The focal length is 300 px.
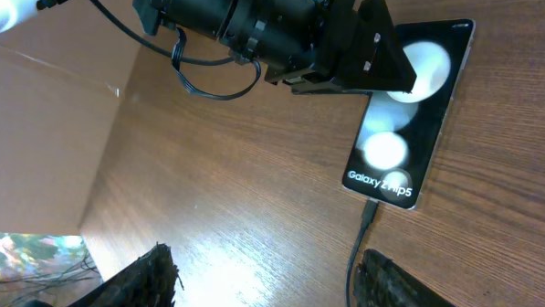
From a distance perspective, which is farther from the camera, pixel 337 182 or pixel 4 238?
pixel 4 238

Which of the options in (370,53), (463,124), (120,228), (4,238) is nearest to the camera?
(370,53)

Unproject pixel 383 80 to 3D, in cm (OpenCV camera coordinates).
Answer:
(8.6, -5.6, 22.9)

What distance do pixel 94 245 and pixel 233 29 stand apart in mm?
688

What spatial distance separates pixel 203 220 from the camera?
0.430m

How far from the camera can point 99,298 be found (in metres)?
0.060

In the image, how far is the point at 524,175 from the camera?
20.6cm

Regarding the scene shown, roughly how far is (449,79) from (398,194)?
0.105 metres

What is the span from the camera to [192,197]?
0.461 m

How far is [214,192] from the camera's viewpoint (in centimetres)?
42.9

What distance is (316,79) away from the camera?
0.709 feet

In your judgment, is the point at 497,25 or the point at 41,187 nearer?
the point at 497,25

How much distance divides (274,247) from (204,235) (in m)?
0.130

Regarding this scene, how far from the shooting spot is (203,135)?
18.95 inches

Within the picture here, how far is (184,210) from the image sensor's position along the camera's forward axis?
467 millimetres

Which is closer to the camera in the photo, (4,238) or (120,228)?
(120,228)

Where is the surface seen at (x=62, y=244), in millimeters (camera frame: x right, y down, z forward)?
(-1620, 701, 2244)

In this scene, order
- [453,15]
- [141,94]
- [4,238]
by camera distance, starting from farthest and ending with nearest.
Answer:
[4,238] > [141,94] > [453,15]

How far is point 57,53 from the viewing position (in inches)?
26.06

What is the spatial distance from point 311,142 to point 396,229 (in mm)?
127

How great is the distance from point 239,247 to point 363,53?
269 millimetres

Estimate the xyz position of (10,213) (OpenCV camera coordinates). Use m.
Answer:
(-0.617, 0.141, 0.683)

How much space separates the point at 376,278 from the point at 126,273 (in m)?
0.065
